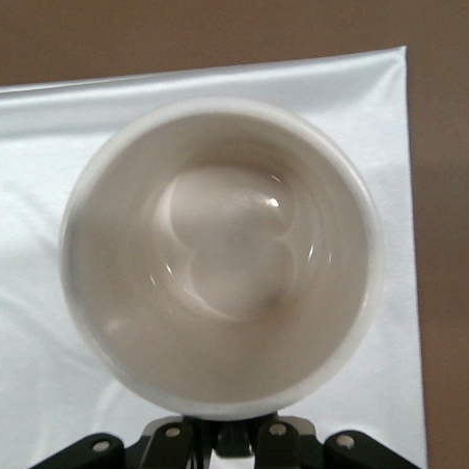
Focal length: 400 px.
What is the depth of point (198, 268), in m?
0.190
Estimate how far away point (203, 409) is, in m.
0.132
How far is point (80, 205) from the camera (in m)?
0.127
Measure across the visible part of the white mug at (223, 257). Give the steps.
Actual span: about 11.1 cm
Edges: (118, 131), (325, 380)
Span in the image = sqrt((325 - 118)^2 + (380 - 131)^2) = 324 px
